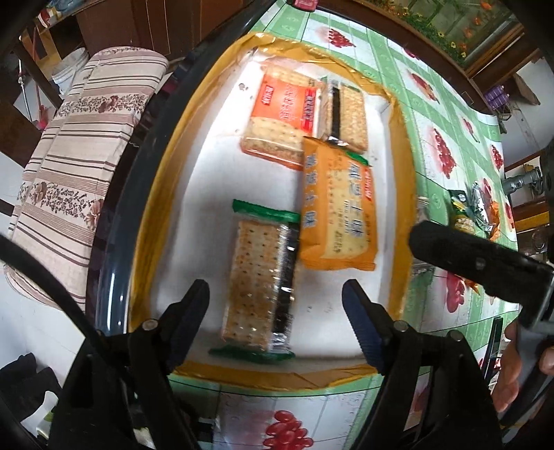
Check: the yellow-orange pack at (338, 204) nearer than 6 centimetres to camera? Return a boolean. False
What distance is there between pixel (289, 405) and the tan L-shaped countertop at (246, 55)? Can't see any tan L-shaped countertop.
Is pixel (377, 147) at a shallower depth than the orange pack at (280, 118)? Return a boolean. False
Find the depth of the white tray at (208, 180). 15.5 centimetres.
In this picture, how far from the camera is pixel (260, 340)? 12.5 centimetres.
